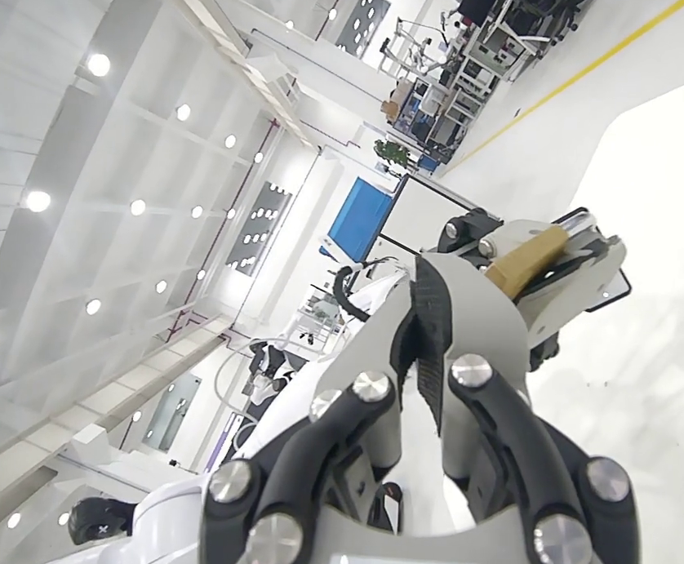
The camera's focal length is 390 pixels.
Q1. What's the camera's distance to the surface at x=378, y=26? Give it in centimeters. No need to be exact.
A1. Approximately 592 centimeters.

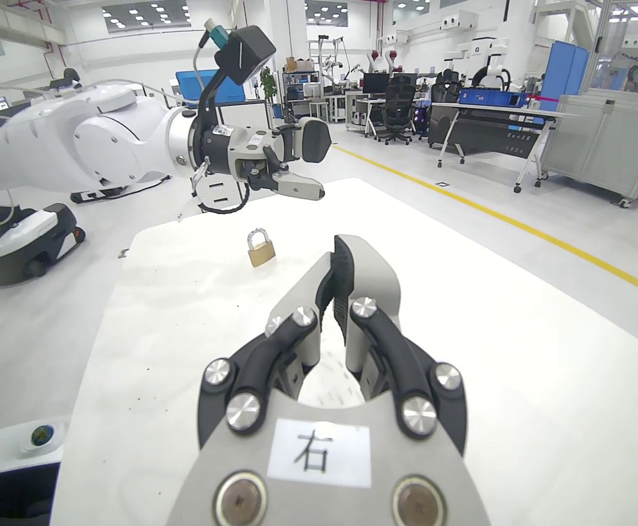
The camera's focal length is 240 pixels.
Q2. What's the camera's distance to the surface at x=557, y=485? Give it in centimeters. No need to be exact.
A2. Approximately 15 centimeters.

